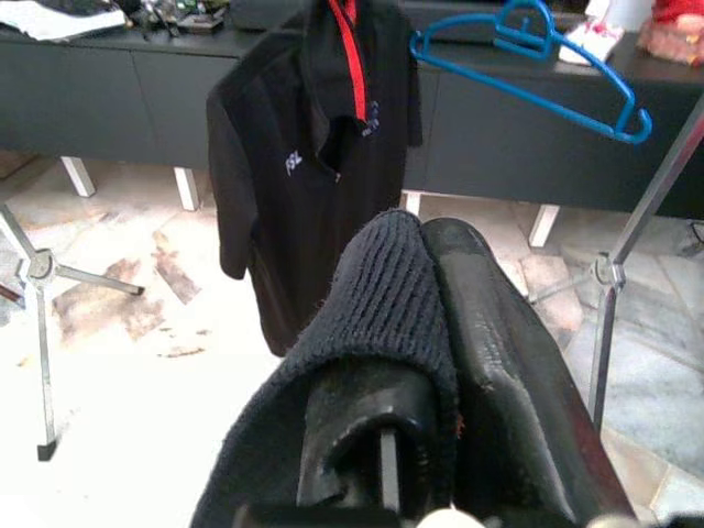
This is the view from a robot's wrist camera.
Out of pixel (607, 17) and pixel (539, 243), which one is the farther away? pixel (539, 243)
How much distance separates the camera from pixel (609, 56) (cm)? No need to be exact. 104
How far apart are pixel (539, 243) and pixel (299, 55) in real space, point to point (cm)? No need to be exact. 108
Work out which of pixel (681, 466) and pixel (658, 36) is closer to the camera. pixel (681, 466)
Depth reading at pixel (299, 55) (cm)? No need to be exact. 50
